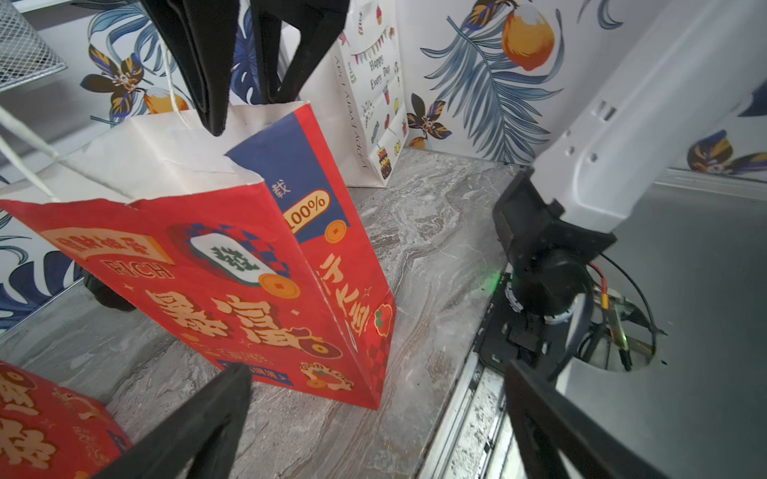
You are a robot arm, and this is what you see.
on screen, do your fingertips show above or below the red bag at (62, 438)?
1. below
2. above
2

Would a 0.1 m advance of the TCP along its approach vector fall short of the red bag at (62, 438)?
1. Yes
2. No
2

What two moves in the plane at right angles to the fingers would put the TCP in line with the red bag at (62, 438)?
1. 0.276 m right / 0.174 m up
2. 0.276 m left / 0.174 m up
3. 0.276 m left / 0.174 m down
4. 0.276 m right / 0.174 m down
3

